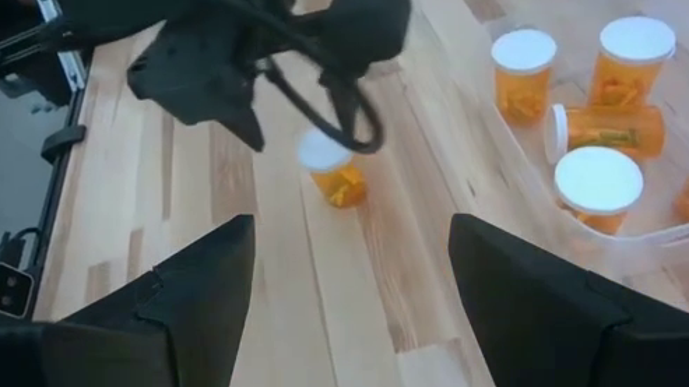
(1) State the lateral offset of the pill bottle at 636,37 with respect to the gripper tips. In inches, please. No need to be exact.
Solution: 9 inches to the right
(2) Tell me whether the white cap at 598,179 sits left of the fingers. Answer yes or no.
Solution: No
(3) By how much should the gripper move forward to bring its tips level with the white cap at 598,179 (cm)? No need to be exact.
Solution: Approximately 15 centimeters
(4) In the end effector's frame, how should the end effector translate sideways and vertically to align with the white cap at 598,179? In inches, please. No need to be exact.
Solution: 6 inches to the right and 2 inches down
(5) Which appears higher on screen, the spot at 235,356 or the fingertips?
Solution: The fingertips
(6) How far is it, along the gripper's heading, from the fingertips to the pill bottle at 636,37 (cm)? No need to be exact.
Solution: Approximately 23 centimeters
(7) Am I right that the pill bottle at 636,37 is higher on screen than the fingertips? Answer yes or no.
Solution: Yes
